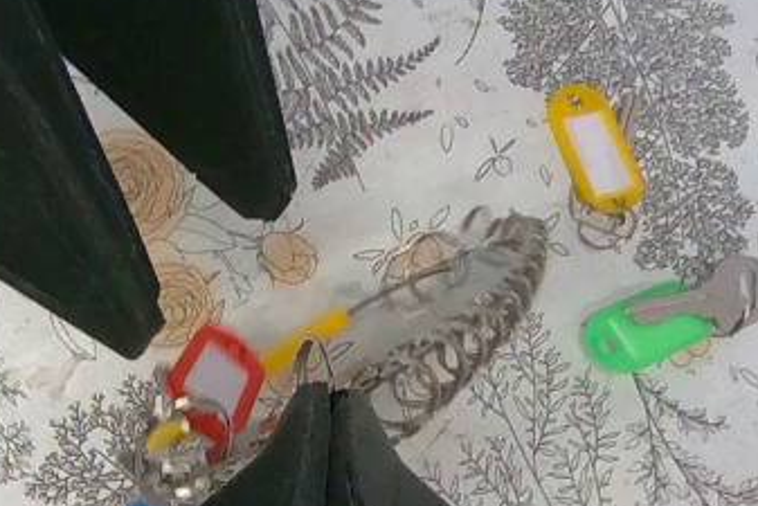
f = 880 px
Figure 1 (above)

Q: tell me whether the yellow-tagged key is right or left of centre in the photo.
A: Right.
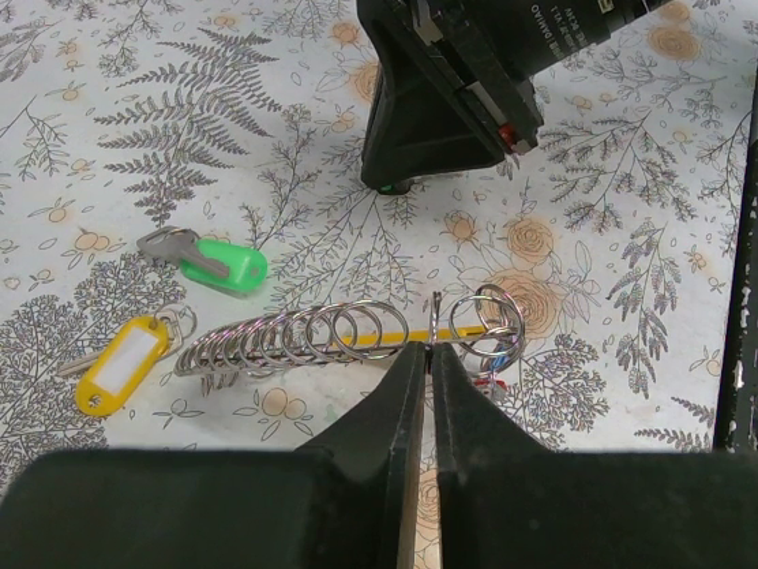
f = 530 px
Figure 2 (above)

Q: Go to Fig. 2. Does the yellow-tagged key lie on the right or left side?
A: Left.
